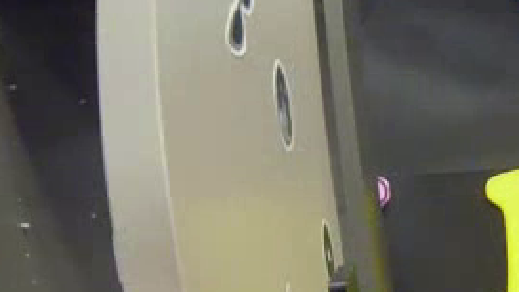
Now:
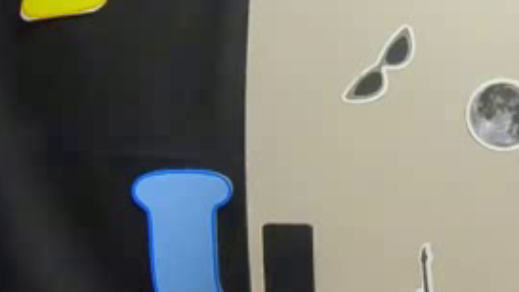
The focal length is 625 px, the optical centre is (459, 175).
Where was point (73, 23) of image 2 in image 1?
out of view
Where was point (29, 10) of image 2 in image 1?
out of view
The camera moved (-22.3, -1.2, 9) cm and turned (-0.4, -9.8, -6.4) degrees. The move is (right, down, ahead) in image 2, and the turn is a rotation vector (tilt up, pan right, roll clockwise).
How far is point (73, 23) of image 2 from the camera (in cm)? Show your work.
Match in image 1: out of view, so can't triangulate
Depth ≈ 78.8 cm
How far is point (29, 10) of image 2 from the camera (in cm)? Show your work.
Match in image 1: out of view, so can't triangulate
Depth ≈ 77.9 cm
